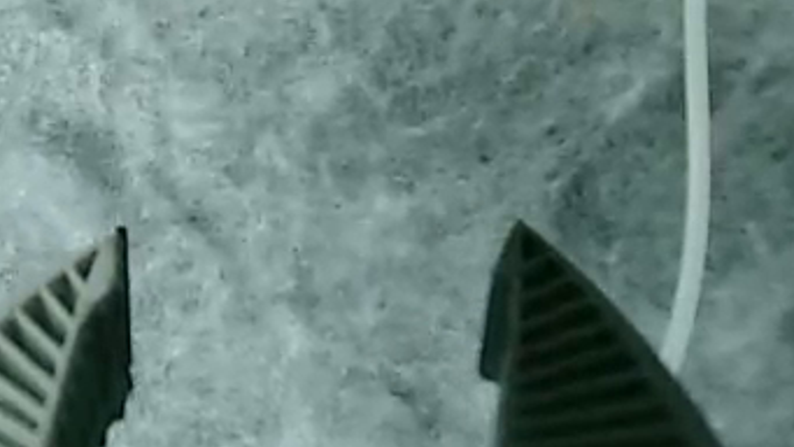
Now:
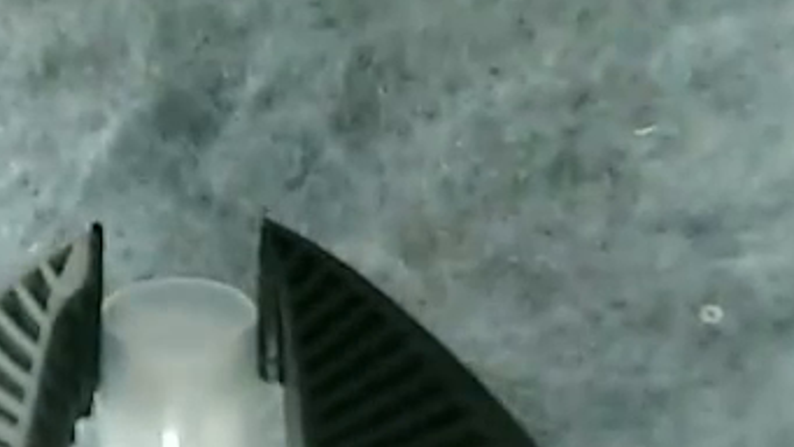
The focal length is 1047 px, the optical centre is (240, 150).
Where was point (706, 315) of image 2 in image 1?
out of view
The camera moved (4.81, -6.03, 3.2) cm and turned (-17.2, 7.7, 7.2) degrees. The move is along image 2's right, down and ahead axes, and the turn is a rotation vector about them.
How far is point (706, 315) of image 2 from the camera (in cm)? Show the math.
In image 1: out of view, so can't triangulate
Depth by eye ≈ 13.5 cm
